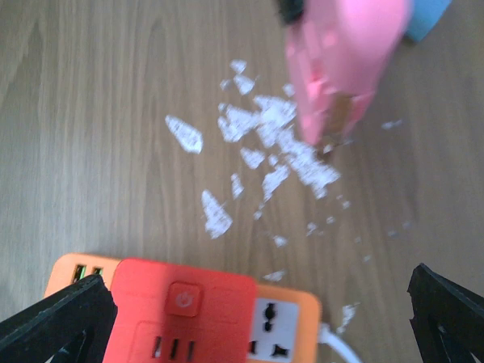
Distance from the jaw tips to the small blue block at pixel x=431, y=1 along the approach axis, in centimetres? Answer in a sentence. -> Along the gripper's pointing direction, the small blue block at pixel x=431, y=1 lies ahead of the fingertips by 23.8 centimetres.
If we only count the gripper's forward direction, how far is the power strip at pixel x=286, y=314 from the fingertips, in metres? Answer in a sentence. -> To be level with the power strip at pixel x=286, y=314, the gripper must still advance 0.063 metres.
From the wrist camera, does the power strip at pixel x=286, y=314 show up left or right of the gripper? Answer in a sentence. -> Relative to the gripper, the power strip at pixel x=286, y=314 is on the right.
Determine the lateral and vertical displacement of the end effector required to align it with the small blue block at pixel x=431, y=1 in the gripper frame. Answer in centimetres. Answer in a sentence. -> The in-plane displacement from the gripper axis to the small blue block at pixel x=431, y=1 amounts to 14.7 centimetres to the right and 9.3 centimetres up.
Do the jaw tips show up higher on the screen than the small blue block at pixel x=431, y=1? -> No.
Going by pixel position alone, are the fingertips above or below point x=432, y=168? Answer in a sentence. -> In the photo, the fingertips are below point x=432, y=168.
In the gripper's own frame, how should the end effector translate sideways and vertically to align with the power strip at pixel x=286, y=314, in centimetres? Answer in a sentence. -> Aligning the claw with the power strip at pixel x=286, y=314 in gripper coordinates takes 1.5 centimetres to the right and 8.3 centimetres down.
